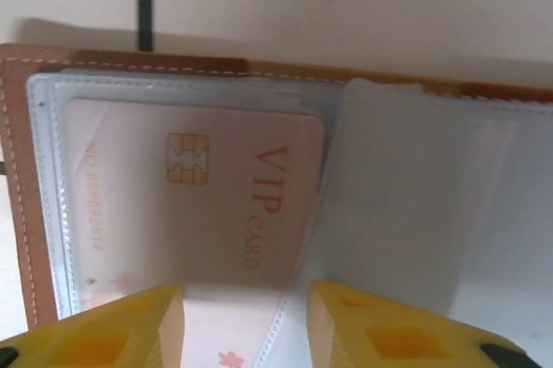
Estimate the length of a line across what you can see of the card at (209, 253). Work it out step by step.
Physical size ~ 5.6 cm
Edge pixels: (69, 244), (295, 260)
Size in the image = sqrt((295 - 69)**2 + (260 - 244)**2) = 227 px
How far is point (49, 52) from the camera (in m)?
0.096
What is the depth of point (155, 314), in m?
0.075
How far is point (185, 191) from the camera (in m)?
0.094
